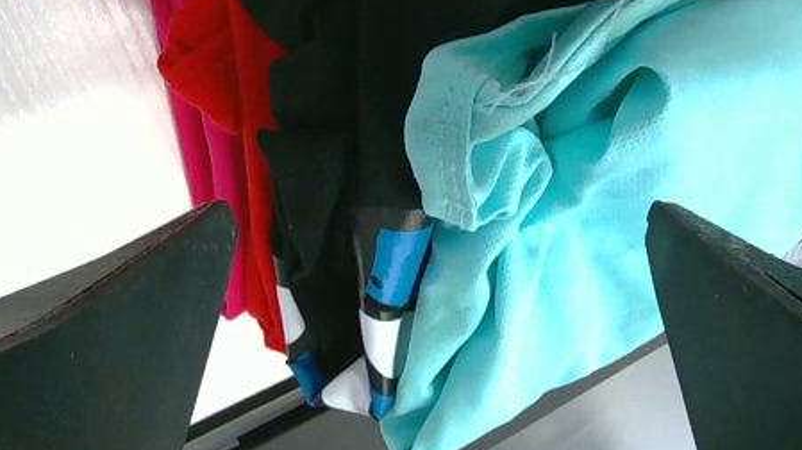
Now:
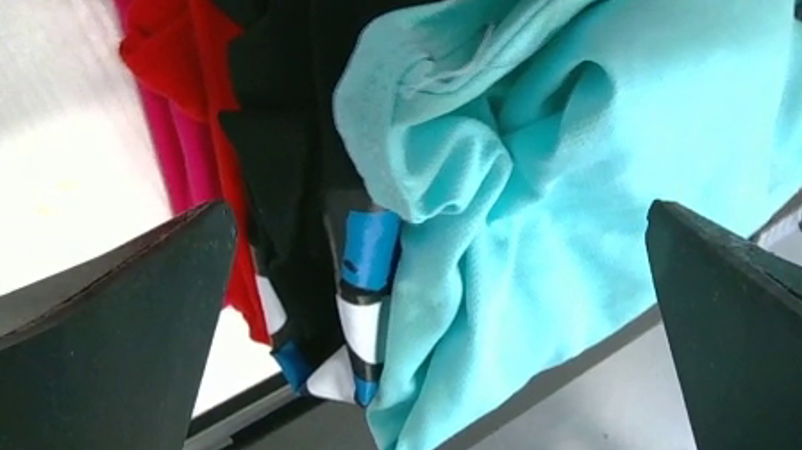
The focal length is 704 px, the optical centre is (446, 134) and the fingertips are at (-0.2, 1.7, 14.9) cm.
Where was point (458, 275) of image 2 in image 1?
[487, 280]
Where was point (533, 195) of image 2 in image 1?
[572, 200]
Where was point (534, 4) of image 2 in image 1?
[593, 22]
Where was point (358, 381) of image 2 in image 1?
[374, 393]
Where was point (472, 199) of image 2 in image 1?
[518, 205]
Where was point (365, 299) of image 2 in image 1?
[387, 314]
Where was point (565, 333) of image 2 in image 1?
[581, 348]
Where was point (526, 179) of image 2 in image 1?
[567, 184]
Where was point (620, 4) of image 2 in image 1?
[671, 21]
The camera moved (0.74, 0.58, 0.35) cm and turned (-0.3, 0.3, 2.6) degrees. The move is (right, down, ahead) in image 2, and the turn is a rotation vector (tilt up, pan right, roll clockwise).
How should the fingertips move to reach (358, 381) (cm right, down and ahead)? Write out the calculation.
In image 1: (374, 393)
Lens distortion: small
With the camera's turn undone = (374, 393) rotated by (0.3, -0.3, -2.6) degrees = (382, 392)
Shift in x = 382 - 358 = 24 px
Pixels from centre = 382 - 446 = -64 px
Depth = (focal length * move right - pixels from centre * move ahead) / shift = (704 * 0.74 - (-64) * 0.35) / 24 = (520.96 - (-22.4)) / 24 = 543.36 / 24 = 22.6 cm
Right of the camera = (x - centre x) * depth / focal length = (358 - 446) * 22.6 / 704 = -2.8 cm
Down from the camera = (y - centre y) * depth / focal length = (381 - 134) * 22.6 / 704 = 7.9 cm
From the fingertips = (right, down, depth) - fingertips = (-2.8, 7.9, 22.6) - (-0.2, 1.7, 14.9) = (-2.6, 6.2, 7.7) cm
Between the fingers? no
